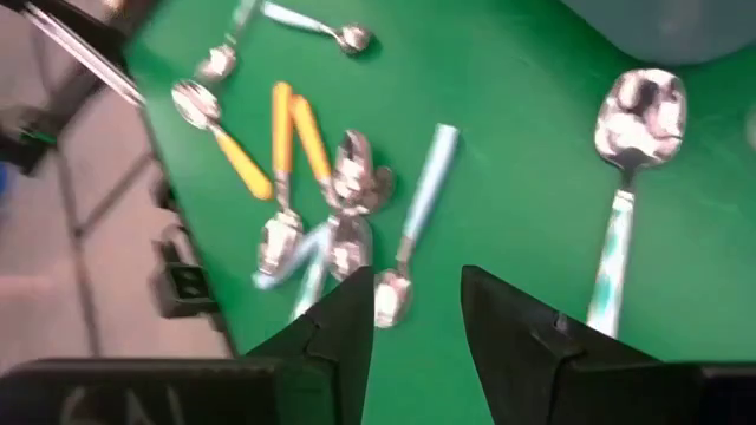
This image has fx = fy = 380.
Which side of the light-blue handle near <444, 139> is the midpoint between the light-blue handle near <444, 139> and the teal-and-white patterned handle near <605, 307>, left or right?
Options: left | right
right
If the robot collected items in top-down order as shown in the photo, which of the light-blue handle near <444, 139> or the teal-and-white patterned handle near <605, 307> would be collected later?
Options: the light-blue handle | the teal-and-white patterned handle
the teal-and-white patterned handle
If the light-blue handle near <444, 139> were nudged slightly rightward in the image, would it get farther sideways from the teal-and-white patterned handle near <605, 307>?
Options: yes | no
no
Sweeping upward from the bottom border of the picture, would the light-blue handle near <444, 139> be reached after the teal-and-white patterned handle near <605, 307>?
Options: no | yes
yes
